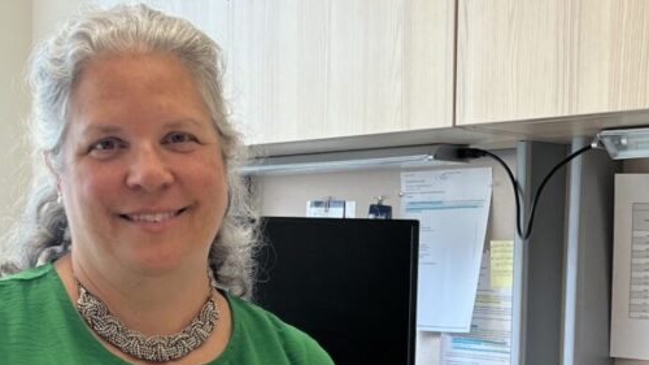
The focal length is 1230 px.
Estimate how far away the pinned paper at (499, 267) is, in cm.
226.2
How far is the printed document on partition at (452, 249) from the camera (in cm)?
235.0
